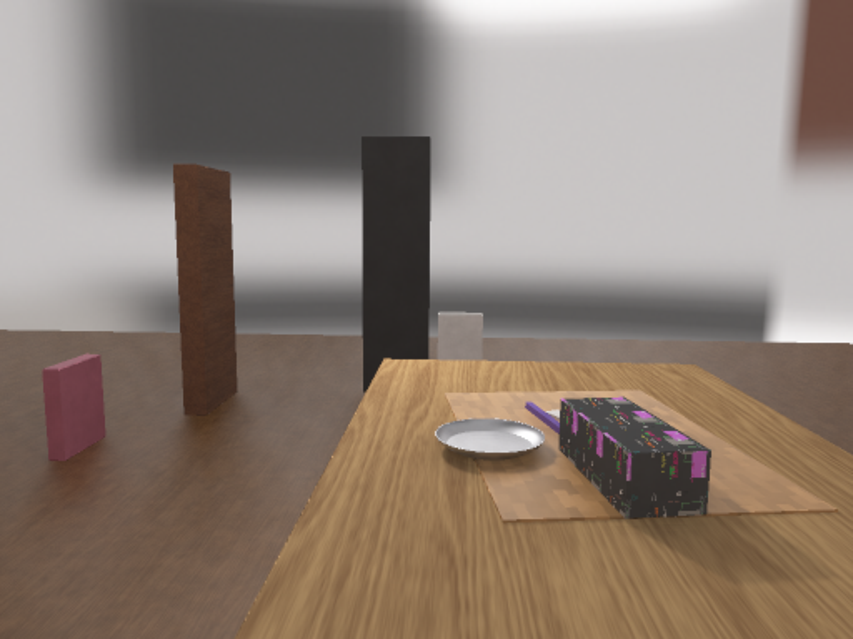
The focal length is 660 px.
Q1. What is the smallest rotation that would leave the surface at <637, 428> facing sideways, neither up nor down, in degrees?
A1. 90°

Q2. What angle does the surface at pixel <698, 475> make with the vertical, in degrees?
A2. 0°

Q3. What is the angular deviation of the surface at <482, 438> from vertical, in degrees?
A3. 89°

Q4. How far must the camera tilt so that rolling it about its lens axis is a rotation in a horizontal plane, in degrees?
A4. 82°

